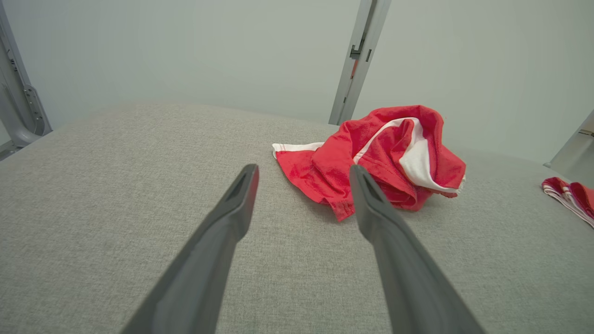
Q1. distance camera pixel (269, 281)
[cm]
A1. Looks like 18.6 cm.

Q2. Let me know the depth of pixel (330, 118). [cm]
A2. Roughly 78.4 cm.

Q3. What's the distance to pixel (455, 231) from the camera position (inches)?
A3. 10.4 in, roughly.

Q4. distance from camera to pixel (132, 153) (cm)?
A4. Approximately 28.4 cm.

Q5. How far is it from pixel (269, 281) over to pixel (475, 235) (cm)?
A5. My estimate is 25.0 cm.

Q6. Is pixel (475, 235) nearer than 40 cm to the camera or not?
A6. Yes

